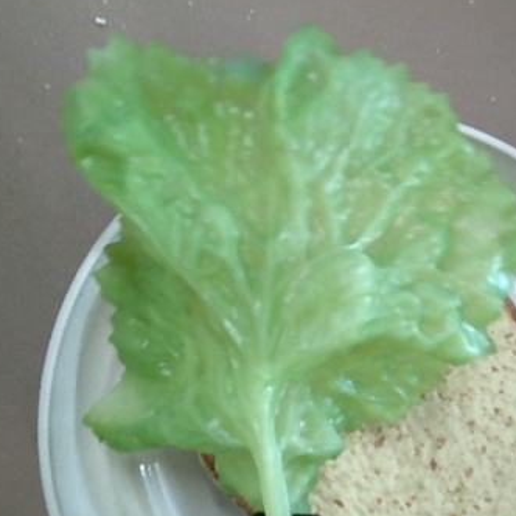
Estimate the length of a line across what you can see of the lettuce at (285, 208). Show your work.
Real span ≈ 11.0 cm
Edge pixels: (125, 450), (383, 62)
Span in pixels = √((383 - 125)² + (450 - 62)²) = 466 px
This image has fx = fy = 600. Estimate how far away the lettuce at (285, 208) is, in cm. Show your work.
Depth = focal length · real span / span in pixels = 600 · 11.0 / 466 = 14.2 cm
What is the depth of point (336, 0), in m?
0.235
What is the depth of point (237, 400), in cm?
13.7
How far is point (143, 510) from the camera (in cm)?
18.3
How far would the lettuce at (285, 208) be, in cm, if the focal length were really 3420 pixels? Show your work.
Depth = focal length · real span / span in pixels = 3420 · 11.0 / 466 = 80.7 cm
